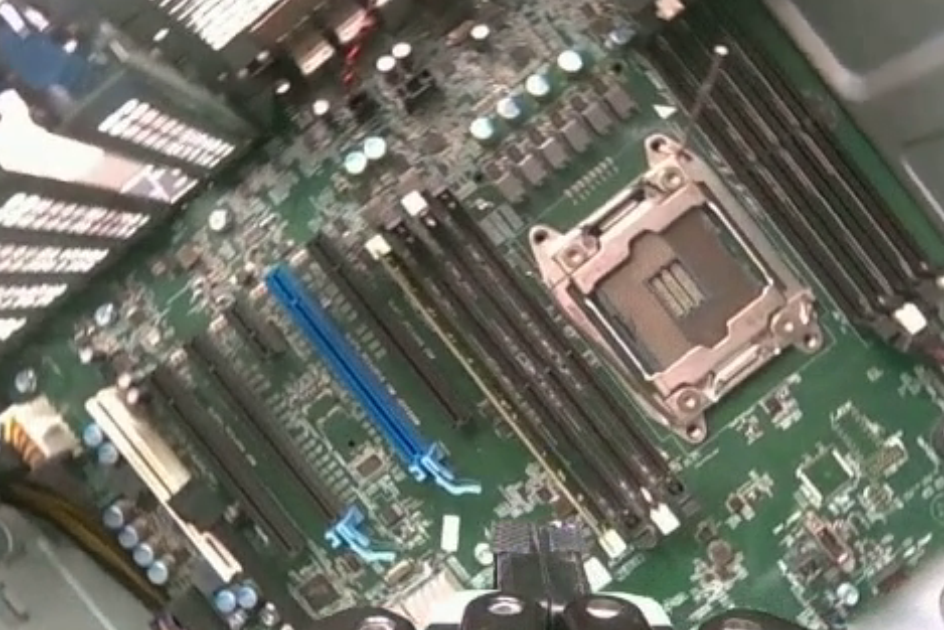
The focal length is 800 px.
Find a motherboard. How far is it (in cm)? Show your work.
Pixel: (562, 254)
Endpoints: (230, 629), (834, 100)
Apparent span = √((834 − 230)² + (629 − 100)²) = 803 px
Real span ≈ 31.2 cm
Distance from the camera = focal length × real span ÷ apparent span = 800 × 31.2 ÷ 803 = 31.1 cm
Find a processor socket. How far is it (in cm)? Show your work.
Pixel: (669, 274)
Endpoints: (608, 201), (746, 377)
Apparent span = √((746 − 608)² + (377 − 201)²) = 224 px
Real span ≈ 8.5 cm
Distance from the camera = focal length × real span ÷ apparent span = 800 × 8.5 ÷ 224 = 30.4 cm
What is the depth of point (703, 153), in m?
0.306
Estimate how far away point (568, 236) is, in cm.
30.5
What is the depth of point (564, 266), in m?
0.303
